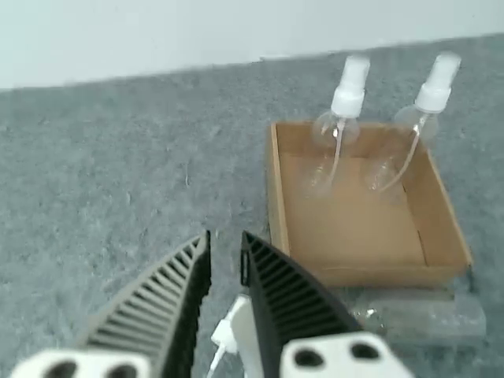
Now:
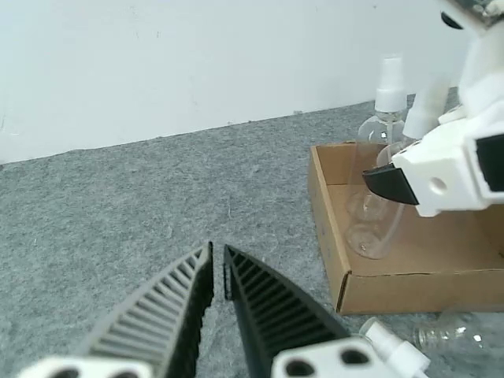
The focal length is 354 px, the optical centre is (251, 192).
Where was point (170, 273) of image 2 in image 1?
on the gripper
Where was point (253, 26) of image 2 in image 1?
out of view
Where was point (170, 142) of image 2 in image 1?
[128, 86]
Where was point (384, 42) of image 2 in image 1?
out of view
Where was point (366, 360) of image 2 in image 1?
on the gripper
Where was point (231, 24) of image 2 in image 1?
out of view
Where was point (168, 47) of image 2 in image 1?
out of view
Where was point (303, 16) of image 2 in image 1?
out of view
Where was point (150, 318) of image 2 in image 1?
on the gripper
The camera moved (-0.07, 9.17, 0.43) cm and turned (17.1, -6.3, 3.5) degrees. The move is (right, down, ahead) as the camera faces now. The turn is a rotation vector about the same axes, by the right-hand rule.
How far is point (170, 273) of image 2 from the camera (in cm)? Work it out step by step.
In image 1: it moves with the camera, so can't triangulate
Depth ≈ 11.1 cm
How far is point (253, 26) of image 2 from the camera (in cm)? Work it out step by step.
In image 1: out of view, so can't triangulate
Depth ≈ 51.8 cm
